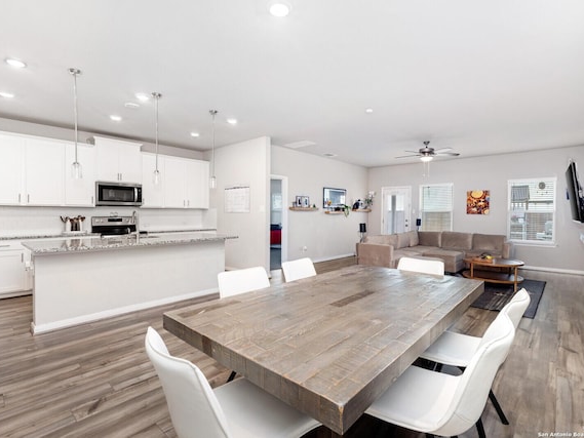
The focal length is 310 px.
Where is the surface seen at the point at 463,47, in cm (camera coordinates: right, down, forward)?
(144, -144, 258)

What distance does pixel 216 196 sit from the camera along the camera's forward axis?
6.82 meters

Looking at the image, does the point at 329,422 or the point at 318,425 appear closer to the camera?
the point at 329,422

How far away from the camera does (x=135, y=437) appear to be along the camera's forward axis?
5.71 feet

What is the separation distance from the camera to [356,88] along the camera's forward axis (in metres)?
3.50

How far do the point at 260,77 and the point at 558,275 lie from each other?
270 inches

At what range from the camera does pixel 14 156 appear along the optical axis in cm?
459

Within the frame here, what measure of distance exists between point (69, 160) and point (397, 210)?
7.65 m

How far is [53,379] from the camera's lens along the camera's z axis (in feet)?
7.77

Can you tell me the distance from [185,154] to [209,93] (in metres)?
3.61

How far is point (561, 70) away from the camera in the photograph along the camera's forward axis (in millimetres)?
2951

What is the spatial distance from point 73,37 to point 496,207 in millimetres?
8031

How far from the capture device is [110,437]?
175 cm

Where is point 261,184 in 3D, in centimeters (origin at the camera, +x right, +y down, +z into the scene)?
(-56, -64, 575)

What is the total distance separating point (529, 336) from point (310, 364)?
3188mm

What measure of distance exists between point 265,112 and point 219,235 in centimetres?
192

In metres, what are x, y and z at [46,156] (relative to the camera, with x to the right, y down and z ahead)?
(-3.74, -0.96, 4.84)

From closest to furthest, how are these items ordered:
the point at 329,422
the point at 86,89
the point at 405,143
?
1. the point at 329,422
2. the point at 86,89
3. the point at 405,143

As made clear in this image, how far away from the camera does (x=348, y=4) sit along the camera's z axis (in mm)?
2082

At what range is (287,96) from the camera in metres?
3.79

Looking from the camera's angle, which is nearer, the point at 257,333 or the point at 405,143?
the point at 257,333

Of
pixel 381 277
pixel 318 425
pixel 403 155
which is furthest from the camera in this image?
pixel 403 155
